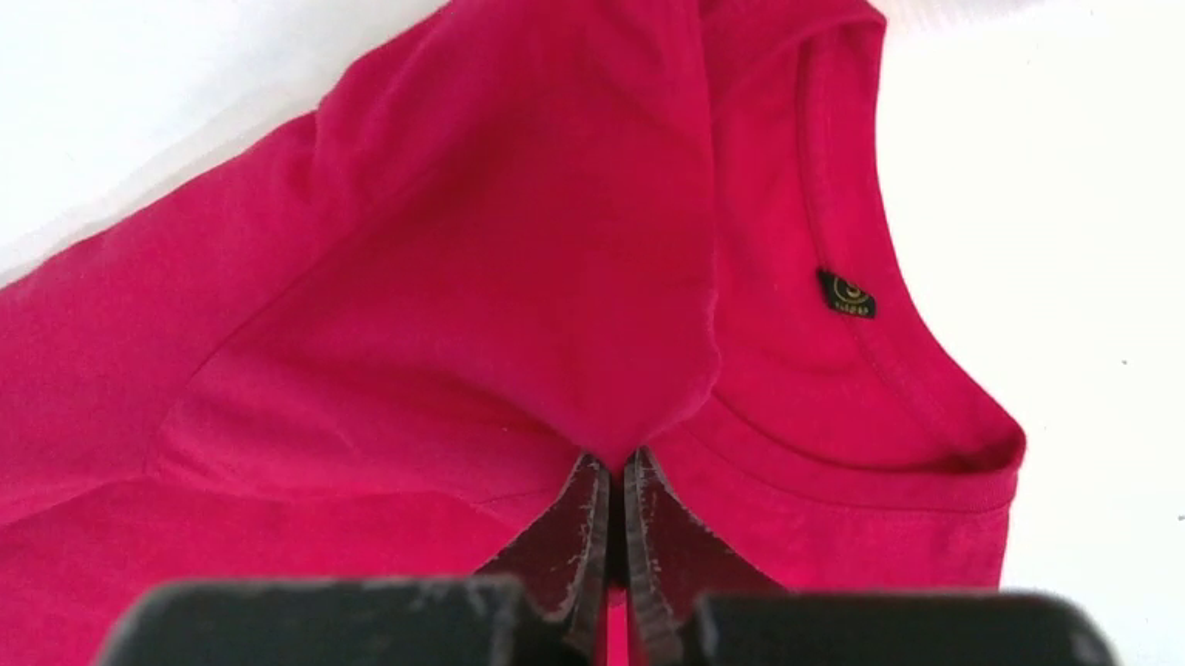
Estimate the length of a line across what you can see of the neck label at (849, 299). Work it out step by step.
True span ~ 2.2 cm
Edges: (820, 283), (875, 314)
Span in the image = sqrt((875 - 820)**2 + (314 - 283)**2) = 63 px
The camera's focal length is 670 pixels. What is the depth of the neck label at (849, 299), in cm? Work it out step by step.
Distance from the camera = focal length * true span / span in the image = 670 * 2.2 / 63 = 23.4 cm
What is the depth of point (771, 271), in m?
0.22
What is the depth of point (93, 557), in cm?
24.8
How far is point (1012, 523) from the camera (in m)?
0.25
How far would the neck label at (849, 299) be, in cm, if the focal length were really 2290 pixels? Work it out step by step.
Distance from the camera = focal length * true span / span in the image = 2290 * 2.2 / 63 = 80.0 cm
